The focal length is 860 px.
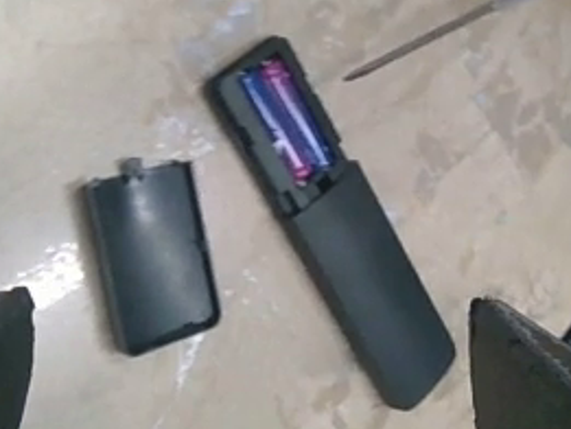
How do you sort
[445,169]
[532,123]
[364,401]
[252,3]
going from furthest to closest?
[532,123], [445,169], [364,401], [252,3]

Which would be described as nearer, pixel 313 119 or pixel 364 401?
pixel 313 119

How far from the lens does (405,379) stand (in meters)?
0.332

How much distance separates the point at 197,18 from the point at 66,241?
0.289 ft

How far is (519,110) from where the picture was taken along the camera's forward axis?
1.288ft

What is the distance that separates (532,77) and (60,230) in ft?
0.788

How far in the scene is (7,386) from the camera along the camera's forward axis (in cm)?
13.5

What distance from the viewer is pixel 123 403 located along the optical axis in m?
0.275

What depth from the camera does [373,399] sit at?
1.112ft

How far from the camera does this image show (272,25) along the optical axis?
309 mm

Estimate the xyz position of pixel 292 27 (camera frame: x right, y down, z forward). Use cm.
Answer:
(0.2, -7.0, 31.4)

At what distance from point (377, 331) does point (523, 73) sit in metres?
0.151

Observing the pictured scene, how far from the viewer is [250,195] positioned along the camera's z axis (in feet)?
0.996

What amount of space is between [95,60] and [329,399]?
0.500ft

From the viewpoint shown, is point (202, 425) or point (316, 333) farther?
point (316, 333)

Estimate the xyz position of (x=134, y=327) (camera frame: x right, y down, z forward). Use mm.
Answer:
(-48, 35, 272)

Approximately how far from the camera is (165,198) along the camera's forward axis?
0.279 meters

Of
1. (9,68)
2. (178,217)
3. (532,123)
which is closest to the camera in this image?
(9,68)

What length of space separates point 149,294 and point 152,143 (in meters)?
0.049

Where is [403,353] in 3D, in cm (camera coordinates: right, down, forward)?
(4.5, 5.3, 33.2)

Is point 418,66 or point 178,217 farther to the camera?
point 418,66

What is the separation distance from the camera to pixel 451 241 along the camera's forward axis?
36.5cm

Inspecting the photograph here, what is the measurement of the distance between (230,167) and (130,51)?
0.053 m
